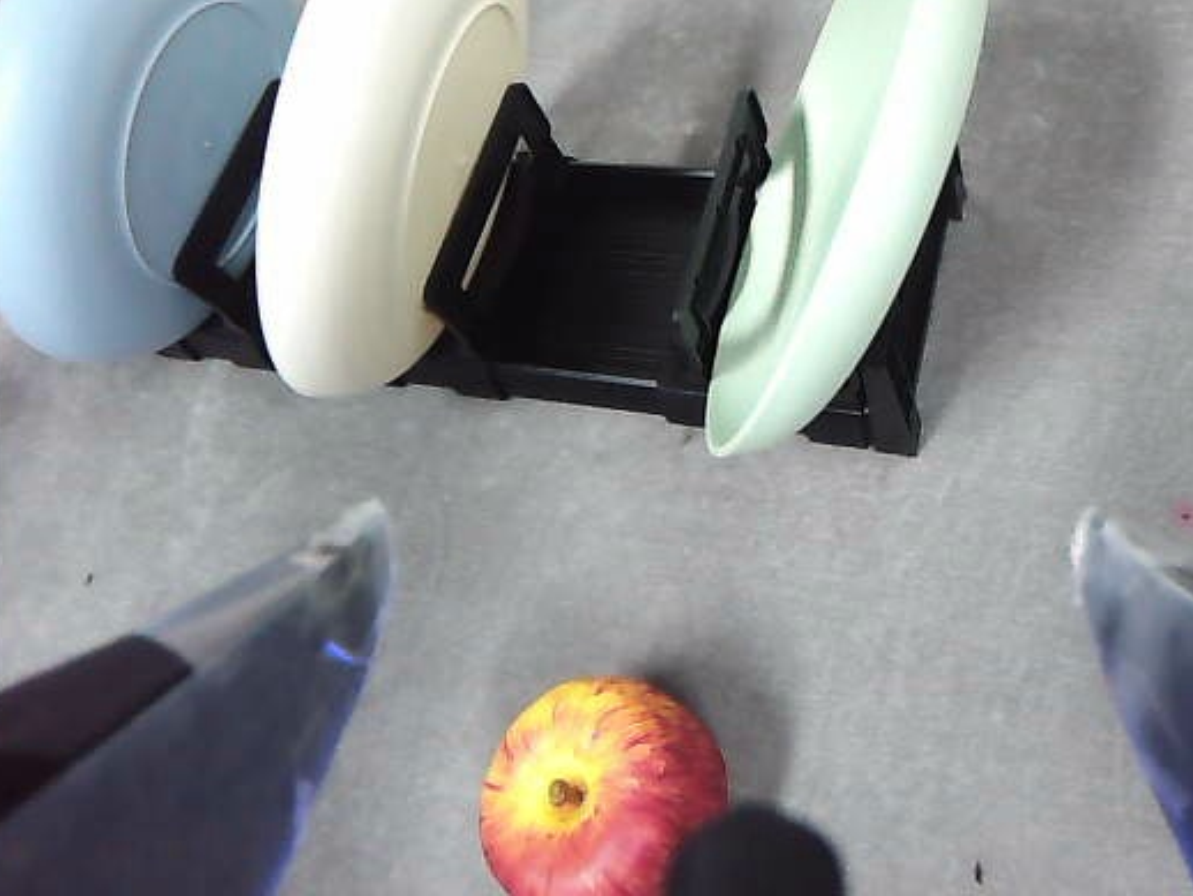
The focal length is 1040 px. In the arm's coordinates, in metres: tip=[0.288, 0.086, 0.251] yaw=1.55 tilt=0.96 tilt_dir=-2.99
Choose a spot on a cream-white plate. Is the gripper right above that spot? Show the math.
Cream-white plate: pixel (411, 33)
Spot straight below the gripper: (909, 822)
Error right in the picture ≈ -0.115 m
Error up in the picture ≈ 0.195 m
Picture right, in the arm's axes = (cos(yaw), sin(yaw)) = (cos(1.55), sin(1.55)) = (0.021, 1.000)
Picture up, in the arm's axes = (-sin(yaw), cos(yaw)) = (-1.000, 0.021)
Move = error right × picture right + error up × picture up = -0.115 × (0.021, 1.000) + 0.195 × (-1.000, 0.021) = (-0.197, -0.111) m
New position = tip + move = (0.288, 0.086) + (-0.197, -0.111) = (0.091, -0.025) m
Distance to move = √((-0.197)² + (-0.111)²) = 0.226 m
Lined up (within 0.02 m)? 0.226 ≥ 0.02, so no
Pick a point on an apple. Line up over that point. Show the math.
Apple: pixel (599, 779)
Spot straight below the gripper: (909, 822)
Error right in the picture ≈ -0.083 m
Error up in the picture ≈ 0.005 m
Picture right, in the arm's axes = (cos(yaw), sin(yaw)) = (cos(1.55), sin(1.55)) = (0.021, 1.000)
Picture up, in the arm's axes = (-sin(yaw), cos(yaw)) = (-1.000, 0.021)
Move = error right × picture right + error up × picture up = -0.083 × (0.021, 1.000) + 0.005 × (-1.000, 0.021) = (-0.007, -0.083) m
New position = tip + move = (0.288, 0.086) + (-0.007, -0.083) = (0.281, 0.003) m
Distance to move = √((-0.007)² + (-0.083)²) = 0.083 m
Already lined up (within 0.02 m)? 0.083 ≥ 0.02, so no
